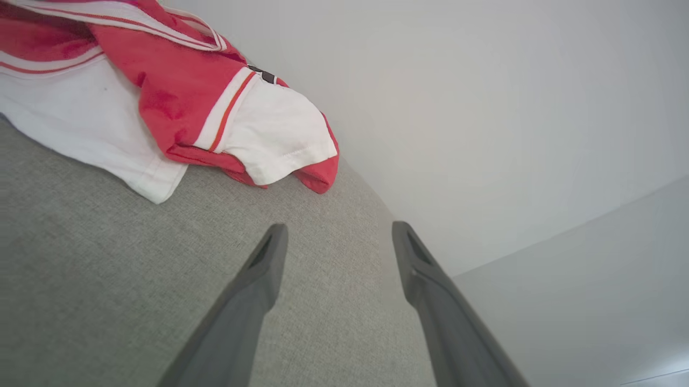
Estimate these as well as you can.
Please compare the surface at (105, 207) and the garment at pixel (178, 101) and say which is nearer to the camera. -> The surface at (105, 207), I think.
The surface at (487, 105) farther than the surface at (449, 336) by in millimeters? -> I'd say 505 millimetres.
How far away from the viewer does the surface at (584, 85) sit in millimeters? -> 512 millimetres.
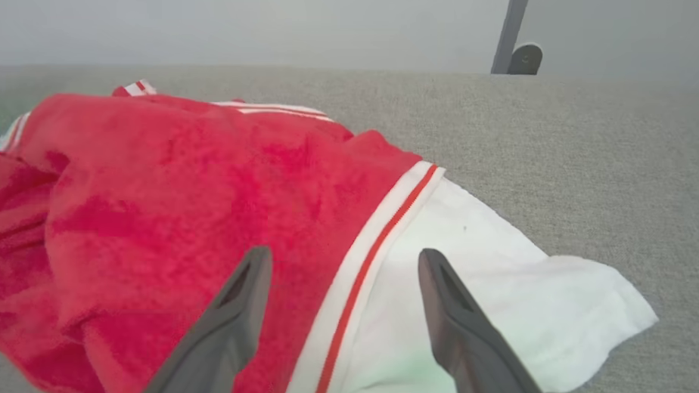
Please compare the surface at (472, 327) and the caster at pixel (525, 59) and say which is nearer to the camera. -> The surface at (472, 327), I think.
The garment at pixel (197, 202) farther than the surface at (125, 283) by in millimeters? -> I'd say 23 millimetres.
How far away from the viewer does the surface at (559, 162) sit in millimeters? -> 236 millimetres.
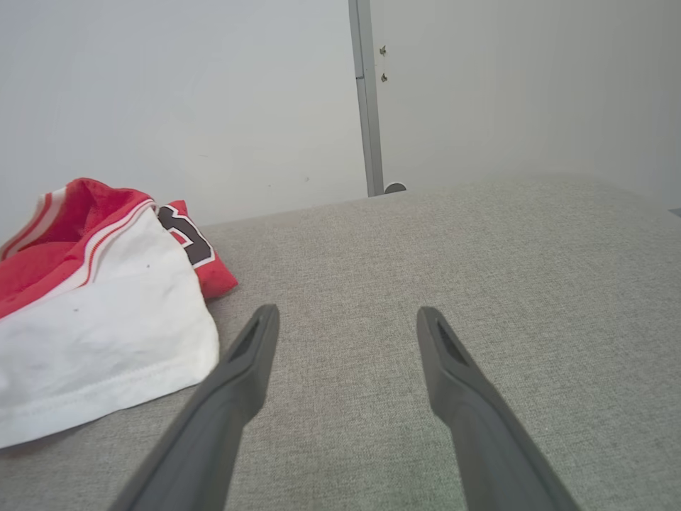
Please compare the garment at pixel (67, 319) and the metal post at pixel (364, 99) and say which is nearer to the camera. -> The garment, I think.
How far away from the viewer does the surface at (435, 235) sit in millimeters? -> 294 millimetres.
